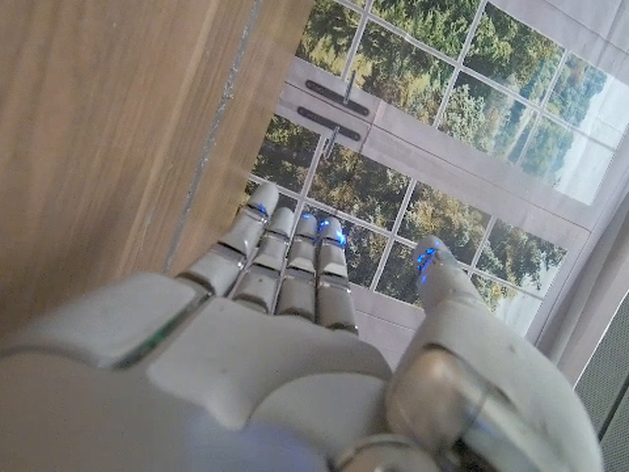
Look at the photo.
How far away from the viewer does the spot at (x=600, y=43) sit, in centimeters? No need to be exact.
55 cm or so.
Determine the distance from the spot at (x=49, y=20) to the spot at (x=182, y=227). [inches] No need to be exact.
My estimate is 9 in.
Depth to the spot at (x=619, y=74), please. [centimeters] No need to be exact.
It's roughly 55 cm from the lens.
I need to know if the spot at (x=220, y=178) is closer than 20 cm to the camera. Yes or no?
No
